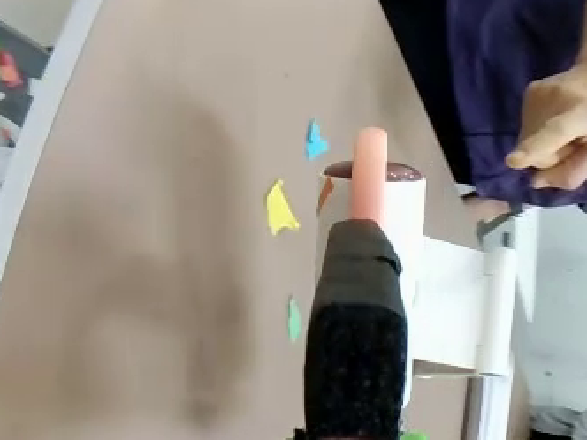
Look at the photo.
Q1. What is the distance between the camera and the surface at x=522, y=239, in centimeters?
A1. roughly 156.1 cm

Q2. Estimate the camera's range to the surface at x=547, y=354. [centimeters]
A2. roughly 418.8 cm

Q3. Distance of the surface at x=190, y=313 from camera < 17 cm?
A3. nope

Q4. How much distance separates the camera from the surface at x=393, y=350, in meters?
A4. roughly 0.107 m

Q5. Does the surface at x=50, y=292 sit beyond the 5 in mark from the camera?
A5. yep

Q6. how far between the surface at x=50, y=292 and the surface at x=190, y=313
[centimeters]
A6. roughly 8.0 cm

